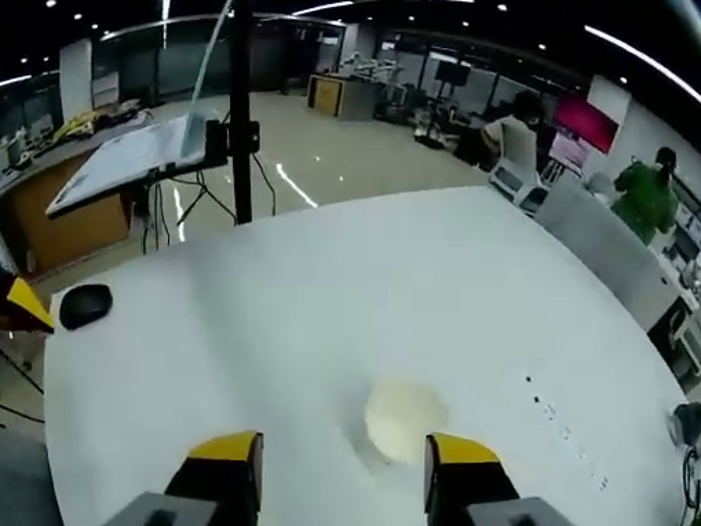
Query: What's the depth of pixel 493,358 in this frame?
Result: The camera is 35.7 cm from pixel 493,358.
Query: What distance separates pixel 353,349 from the camera?
Result: It's 33.4 cm away.
Query: What depth does the camera see pixel 453,178 at?
Result: It's 299.2 cm away.
Query: At what distance from the camera does pixel 565,214 appear?
Result: Looks like 71.2 cm.
